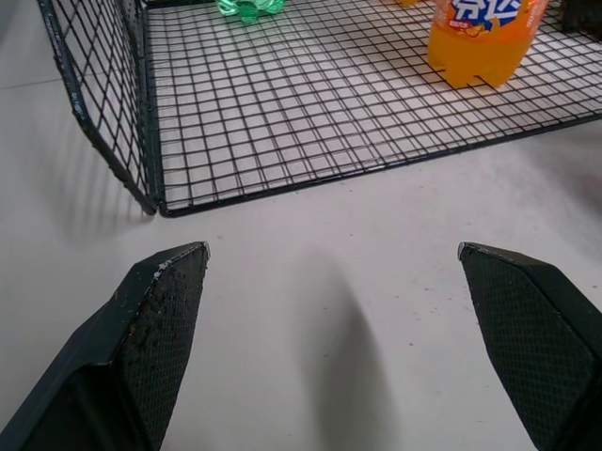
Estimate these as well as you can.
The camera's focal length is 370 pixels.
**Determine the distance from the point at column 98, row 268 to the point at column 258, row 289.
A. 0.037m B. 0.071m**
B

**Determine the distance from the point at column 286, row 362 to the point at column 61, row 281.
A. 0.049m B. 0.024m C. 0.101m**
C

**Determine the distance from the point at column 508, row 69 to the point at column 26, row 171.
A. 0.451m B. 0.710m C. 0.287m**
C

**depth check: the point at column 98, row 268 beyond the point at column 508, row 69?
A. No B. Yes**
A

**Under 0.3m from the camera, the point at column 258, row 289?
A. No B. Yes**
B

